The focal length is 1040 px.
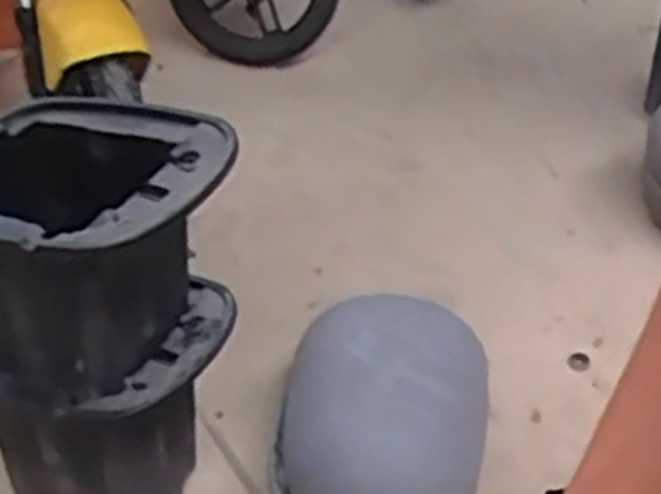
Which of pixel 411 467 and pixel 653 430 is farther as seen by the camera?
pixel 411 467

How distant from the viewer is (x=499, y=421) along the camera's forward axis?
5.303 ft

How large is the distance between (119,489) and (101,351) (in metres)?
0.274

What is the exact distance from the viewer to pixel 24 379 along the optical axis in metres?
1.203

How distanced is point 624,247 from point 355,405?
0.806 meters

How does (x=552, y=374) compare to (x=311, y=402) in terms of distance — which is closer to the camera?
(x=311, y=402)

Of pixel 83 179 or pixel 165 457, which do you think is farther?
pixel 165 457

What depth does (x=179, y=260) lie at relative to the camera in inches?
45.92

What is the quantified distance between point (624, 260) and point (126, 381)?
1.073 m

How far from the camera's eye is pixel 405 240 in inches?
77.80

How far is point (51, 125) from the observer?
119.8 centimetres

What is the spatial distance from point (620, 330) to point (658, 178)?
0.303 metres

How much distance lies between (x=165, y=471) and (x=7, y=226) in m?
0.494

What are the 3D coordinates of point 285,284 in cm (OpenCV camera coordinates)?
(-7.6, 6.5, 181.6)

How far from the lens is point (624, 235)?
197.3 cm

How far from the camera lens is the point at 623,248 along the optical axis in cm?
194.6

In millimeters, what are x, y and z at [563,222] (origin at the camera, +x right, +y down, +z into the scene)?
(452, -48, 1995)

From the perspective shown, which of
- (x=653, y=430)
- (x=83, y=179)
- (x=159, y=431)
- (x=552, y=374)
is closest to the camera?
(x=653, y=430)

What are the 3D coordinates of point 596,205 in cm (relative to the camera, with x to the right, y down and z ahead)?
(52.9, -8.3, 204.1)

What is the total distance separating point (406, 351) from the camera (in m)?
1.452

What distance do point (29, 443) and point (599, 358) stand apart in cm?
89.4

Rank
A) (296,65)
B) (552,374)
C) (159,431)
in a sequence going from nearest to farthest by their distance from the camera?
(159,431) → (552,374) → (296,65)

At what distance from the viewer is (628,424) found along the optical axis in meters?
0.450
